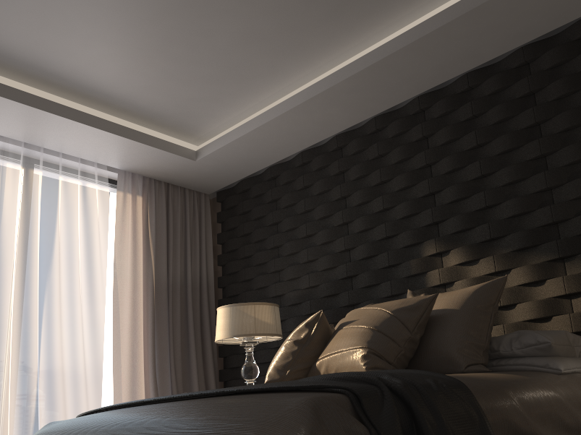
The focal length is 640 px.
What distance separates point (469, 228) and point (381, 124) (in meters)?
1.10

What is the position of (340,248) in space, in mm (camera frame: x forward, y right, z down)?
(4609, 363, 223)

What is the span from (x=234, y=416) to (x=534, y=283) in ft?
7.24

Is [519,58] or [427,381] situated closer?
[427,381]

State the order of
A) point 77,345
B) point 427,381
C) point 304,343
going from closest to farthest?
1. point 427,381
2. point 304,343
3. point 77,345

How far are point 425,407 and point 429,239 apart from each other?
219 centimetres

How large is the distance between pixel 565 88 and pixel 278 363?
2.15 meters

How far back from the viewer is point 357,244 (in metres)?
4.50

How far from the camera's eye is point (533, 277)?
11.1 feet

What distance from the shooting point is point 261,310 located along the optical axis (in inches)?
171

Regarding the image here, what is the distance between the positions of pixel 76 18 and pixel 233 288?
2.64 m

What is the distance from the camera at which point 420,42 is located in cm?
361

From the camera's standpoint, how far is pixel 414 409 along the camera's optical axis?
1.85 metres

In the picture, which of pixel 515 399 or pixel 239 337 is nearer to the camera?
pixel 515 399

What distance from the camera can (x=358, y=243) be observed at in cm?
450

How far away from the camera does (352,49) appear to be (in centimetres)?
401

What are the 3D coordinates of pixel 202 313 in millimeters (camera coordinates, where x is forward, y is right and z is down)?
(5647, -750, 835)

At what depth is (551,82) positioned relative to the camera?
3.50m

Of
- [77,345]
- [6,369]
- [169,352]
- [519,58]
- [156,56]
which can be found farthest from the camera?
[169,352]

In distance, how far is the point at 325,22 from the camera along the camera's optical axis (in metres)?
3.71

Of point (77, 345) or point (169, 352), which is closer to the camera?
point (77, 345)

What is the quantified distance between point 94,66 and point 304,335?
2.22 metres

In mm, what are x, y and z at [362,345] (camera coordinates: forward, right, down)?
(2895, 327, 582)
